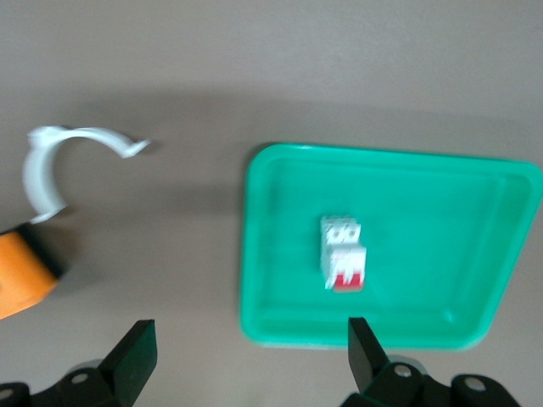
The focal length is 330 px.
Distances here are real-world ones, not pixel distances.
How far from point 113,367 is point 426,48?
14.58 inches

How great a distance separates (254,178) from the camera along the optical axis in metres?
0.348

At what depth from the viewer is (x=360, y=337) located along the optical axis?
0.128 metres

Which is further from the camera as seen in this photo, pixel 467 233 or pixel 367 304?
pixel 367 304

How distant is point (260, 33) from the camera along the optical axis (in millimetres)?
319

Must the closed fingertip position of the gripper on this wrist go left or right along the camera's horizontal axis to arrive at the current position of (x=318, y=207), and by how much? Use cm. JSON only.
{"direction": "right", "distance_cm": 6.4}

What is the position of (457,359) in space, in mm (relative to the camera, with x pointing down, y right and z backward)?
(235, 279, -492)

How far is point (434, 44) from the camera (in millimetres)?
328

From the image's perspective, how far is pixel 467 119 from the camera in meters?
0.357

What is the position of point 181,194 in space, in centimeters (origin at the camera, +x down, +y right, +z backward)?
(-1.2, -10.6, -37.9)

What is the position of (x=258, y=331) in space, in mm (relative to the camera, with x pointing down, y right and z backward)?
(163, -20, -424)

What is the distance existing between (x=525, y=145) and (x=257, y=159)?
306mm

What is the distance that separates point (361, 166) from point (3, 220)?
0.423m

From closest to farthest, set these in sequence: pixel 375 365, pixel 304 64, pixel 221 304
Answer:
pixel 375 365 < pixel 304 64 < pixel 221 304

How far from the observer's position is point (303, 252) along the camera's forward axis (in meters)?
0.411

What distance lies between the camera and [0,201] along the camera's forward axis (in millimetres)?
374

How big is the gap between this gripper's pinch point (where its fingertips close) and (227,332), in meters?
0.320

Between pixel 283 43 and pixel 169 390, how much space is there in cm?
50.3

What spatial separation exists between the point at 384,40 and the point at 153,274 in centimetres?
37.6

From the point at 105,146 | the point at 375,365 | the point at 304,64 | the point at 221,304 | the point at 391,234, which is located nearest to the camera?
the point at 375,365

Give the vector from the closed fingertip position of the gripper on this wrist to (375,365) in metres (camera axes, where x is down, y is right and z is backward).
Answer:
(-0.004, 0.046, 0.051)

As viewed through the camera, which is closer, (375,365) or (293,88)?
(375,365)

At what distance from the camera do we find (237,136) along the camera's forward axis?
1.170 ft

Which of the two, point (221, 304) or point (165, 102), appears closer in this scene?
point (165, 102)

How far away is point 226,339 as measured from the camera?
1.512 ft

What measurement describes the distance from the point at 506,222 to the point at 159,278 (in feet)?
1.411

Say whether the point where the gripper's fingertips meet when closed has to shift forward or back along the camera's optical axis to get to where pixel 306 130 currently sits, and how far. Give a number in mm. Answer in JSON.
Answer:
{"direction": "forward", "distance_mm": 192}
